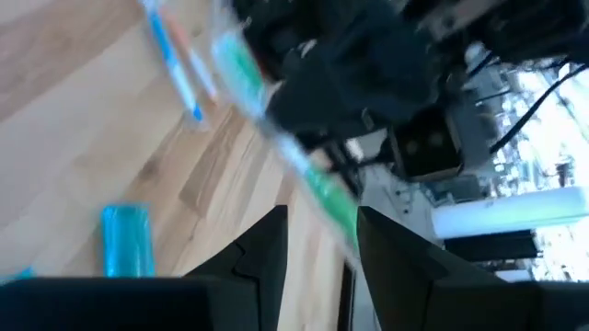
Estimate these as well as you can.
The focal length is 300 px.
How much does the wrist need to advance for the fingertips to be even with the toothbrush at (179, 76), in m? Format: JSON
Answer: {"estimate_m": 0.25}
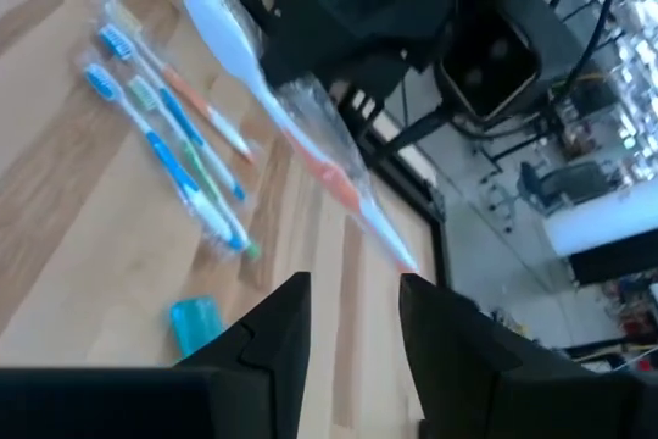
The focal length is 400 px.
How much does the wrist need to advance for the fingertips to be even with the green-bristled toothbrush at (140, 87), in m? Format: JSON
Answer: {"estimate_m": 0.26}
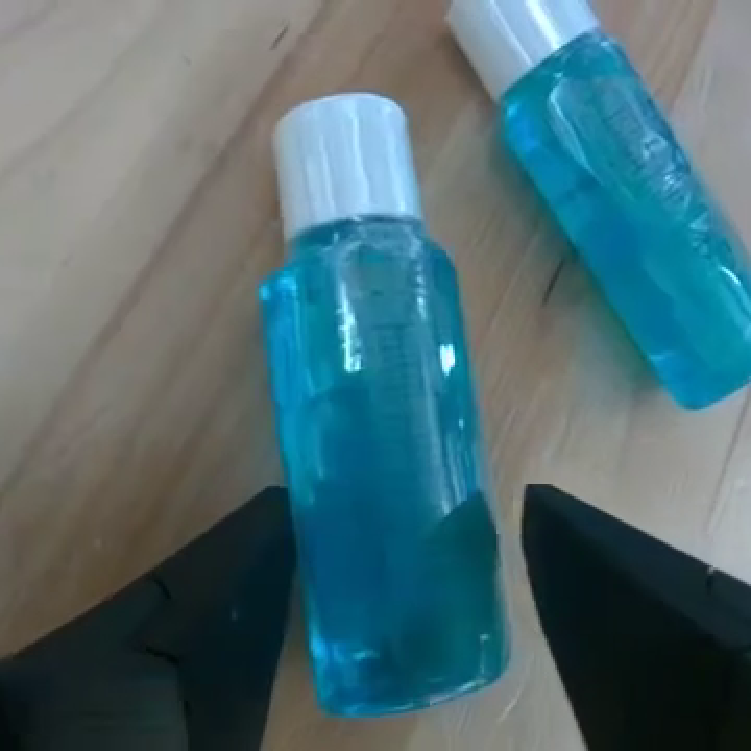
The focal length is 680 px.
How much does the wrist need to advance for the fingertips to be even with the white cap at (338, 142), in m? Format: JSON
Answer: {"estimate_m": 0.01}
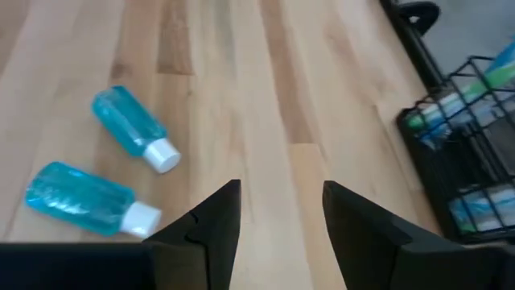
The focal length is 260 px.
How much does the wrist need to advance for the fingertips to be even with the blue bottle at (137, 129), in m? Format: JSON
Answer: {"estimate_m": 0.11}
